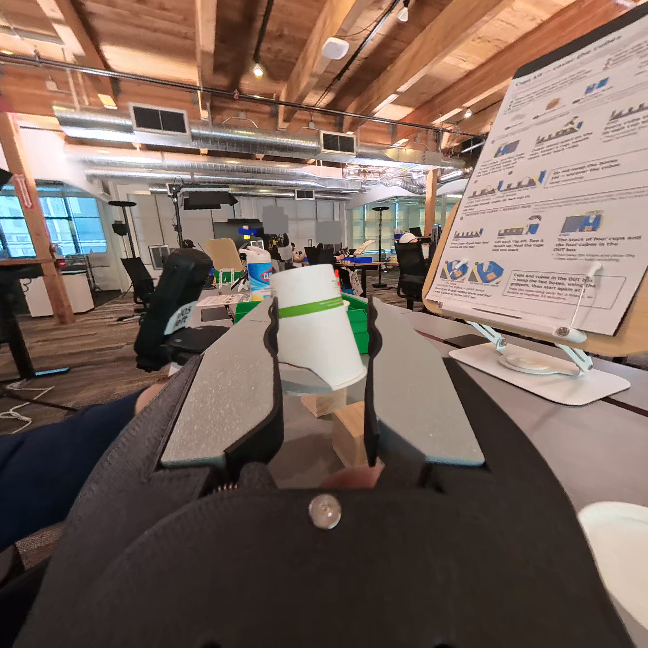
By my estimate, the surface at (199, 141) is 4.03 m from the camera.
The camera is separated from the surface at (177, 21) by 2.90 m.
In the real scene, the surface at (432, 92) and the surface at (146, 61) are separated by 4.20 m, point to point.
Depth-wise, of the surface at (315, 615) and the surface at (564, 132), the nearer is the surface at (315, 615).
The actual distance between the surface at (564, 132) and the surface at (199, 141) is close to 4.89 m.
The surface at (146, 61) has a depth from the camera of 3.41 m.
The segment joining the surface at (315, 615) and the surface at (1, 470) has a length of 0.35 m.
From the lens, the surface at (1, 470) is about 0.23 m away.
